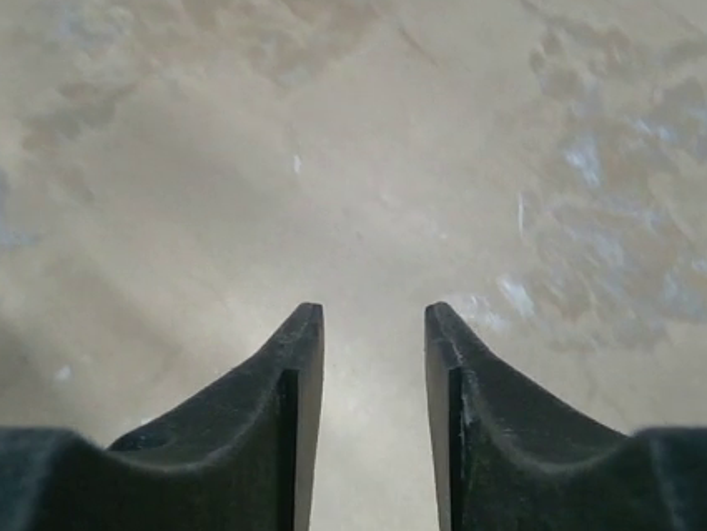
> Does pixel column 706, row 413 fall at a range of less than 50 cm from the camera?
yes
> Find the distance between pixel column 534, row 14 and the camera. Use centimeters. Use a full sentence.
Pixel column 534, row 14 has a depth from the camera of 33 cm.
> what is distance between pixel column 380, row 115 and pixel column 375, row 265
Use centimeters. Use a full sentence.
The distance of pixel column 380, row 115 from pixel column 375, row 265 is about 8 cm.
